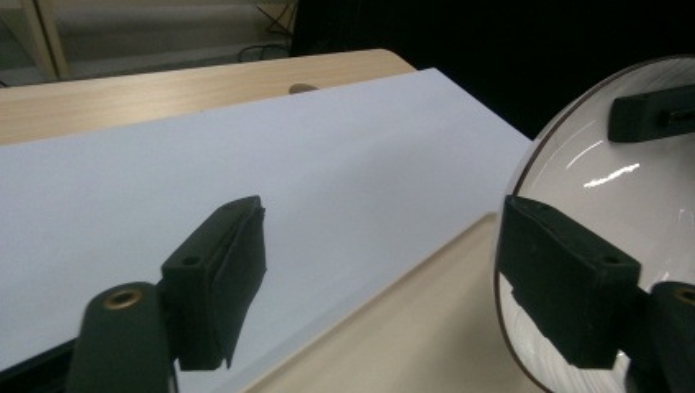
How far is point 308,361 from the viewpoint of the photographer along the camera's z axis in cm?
21.3

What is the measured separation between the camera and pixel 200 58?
163.8 cm

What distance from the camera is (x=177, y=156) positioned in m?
0.292

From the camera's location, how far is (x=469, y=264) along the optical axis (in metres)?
0.310

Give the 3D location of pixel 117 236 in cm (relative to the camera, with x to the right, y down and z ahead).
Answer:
(-15.1, 2.6, 23.1)

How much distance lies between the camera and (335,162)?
1.141 feet

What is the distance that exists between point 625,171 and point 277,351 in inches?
8.70

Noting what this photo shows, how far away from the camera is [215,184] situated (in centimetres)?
28.5

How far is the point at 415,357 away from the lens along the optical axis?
0.237 meters

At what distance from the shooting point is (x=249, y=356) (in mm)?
209

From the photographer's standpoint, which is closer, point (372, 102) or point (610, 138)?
point (610, 138)

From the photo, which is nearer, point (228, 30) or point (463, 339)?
point (463, 339)

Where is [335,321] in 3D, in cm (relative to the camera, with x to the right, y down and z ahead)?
(-0.8, 8.0, 22.7)

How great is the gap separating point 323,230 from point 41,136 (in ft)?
0.799

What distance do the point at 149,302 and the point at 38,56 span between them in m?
1.541

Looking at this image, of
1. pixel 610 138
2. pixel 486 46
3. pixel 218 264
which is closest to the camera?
pixel 218 264

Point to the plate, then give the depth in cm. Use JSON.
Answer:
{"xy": [605, 172], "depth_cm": 18.8}

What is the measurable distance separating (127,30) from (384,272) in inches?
68.65
